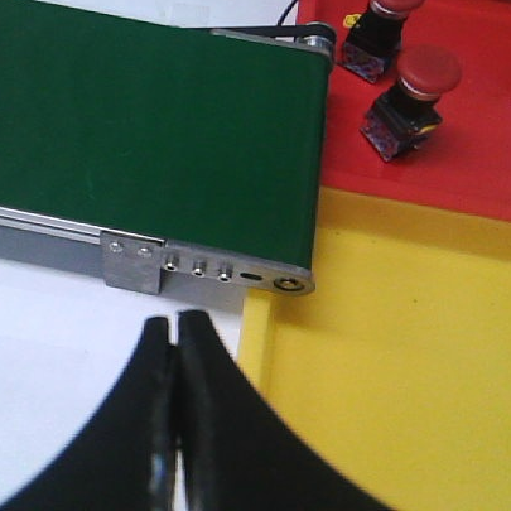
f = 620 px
hand move to the yellow tray near [425, 366]: Right by 14.3 cm / down by 15.0 cm / forward by 20.7 cm.
gripper advance to level with the red tray near [501, 158]: 32.6 cm.
the metal bracket near [131, 258] left/right of gripper: Left.
estimated depth of the metal bracket near [131, 258]: 33.6 cm.
the red tray near [501, 158] horizontal side vs hand: Right.
